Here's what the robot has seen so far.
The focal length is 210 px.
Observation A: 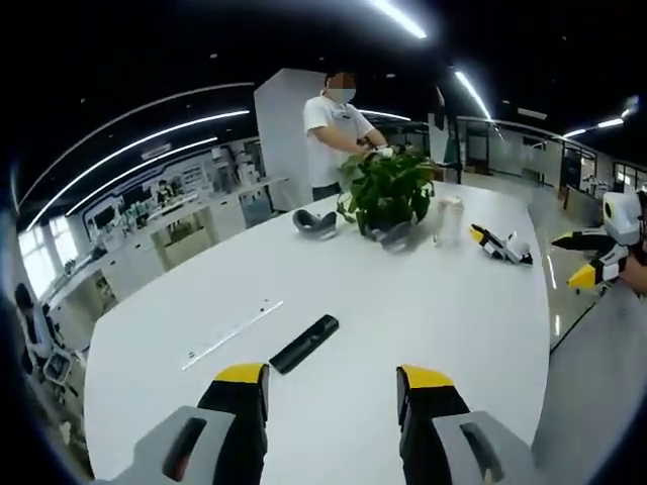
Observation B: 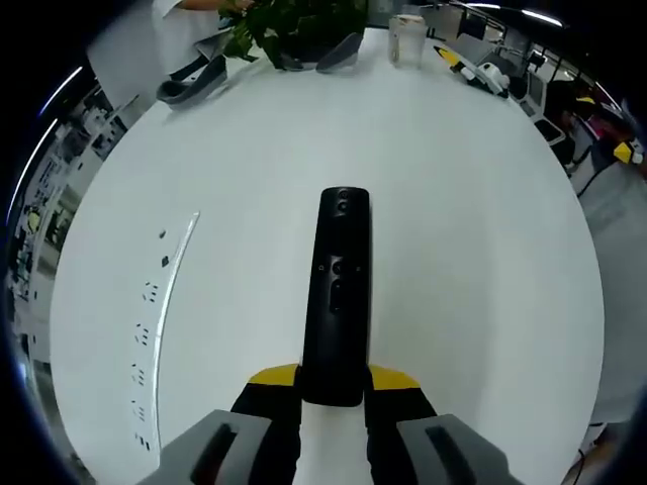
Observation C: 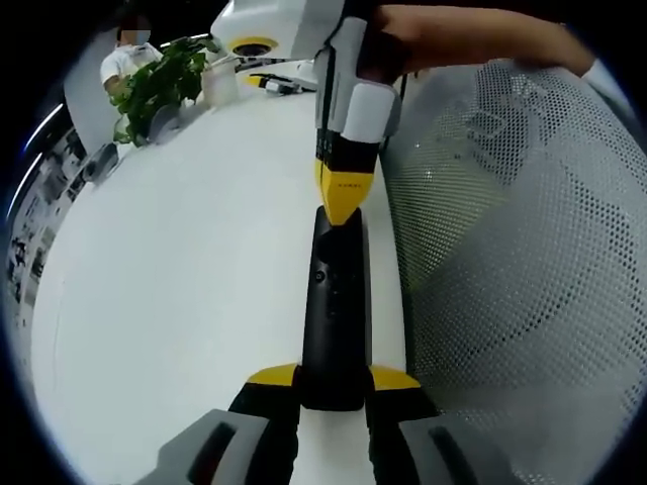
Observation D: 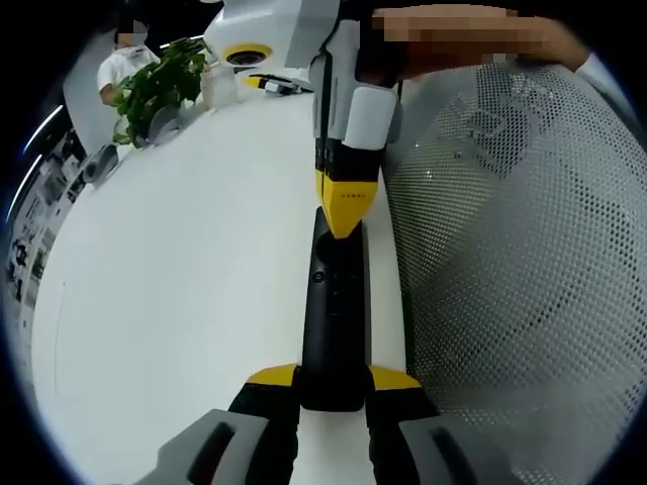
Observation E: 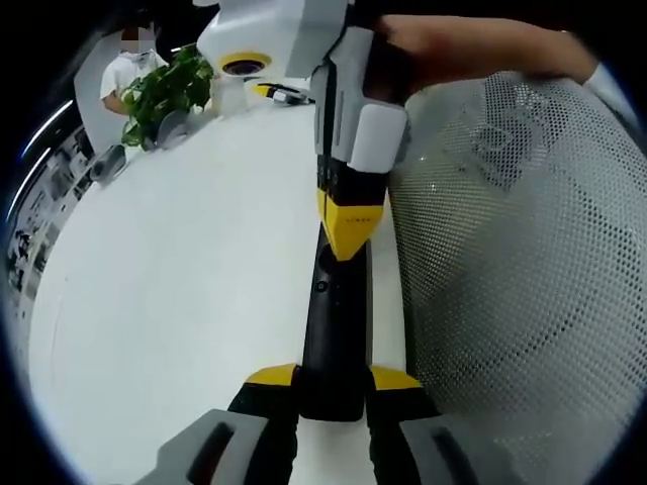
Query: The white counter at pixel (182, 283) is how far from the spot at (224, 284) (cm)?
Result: 4.8 centimetres.
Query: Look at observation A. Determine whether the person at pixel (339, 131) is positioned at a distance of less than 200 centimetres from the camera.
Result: Yep.
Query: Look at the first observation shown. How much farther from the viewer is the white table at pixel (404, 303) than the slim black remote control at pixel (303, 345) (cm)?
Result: 6.2 centimetres.
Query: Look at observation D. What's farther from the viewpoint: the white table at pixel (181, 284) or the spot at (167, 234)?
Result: The spot at (167, 234).
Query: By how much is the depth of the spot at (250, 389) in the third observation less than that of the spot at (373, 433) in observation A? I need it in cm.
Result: 13.5 centimetres.
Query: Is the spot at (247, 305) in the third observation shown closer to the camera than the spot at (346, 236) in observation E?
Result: Nope.
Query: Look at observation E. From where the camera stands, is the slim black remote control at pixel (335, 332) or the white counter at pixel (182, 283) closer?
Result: The slim black remote control.
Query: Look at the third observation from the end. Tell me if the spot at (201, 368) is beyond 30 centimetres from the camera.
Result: Nope.
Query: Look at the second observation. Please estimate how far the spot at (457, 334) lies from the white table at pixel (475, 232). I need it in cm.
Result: 9.3 centimetres.
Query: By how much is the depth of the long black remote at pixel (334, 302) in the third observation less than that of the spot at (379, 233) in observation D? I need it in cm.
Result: 4.0 centimetres.
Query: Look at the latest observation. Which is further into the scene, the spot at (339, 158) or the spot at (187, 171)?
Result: The spot at (187, 171).
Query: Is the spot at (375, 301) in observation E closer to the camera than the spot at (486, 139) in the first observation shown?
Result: Yep.
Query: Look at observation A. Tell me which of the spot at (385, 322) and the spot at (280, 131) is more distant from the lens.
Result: The spot at (280, 131).
